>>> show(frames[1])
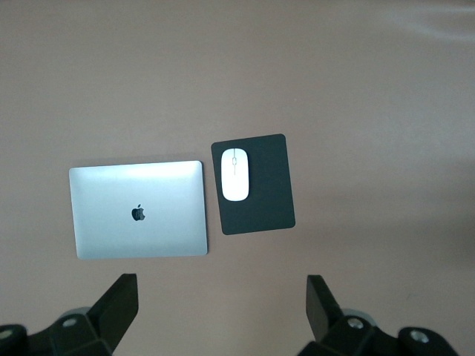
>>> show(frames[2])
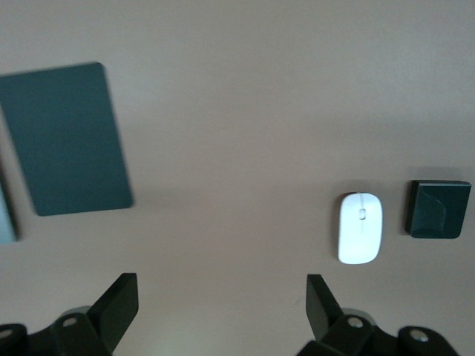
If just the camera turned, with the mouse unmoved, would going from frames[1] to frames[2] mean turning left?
yes

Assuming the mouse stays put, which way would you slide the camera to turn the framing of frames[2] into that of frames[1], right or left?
right

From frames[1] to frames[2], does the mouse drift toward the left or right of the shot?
right

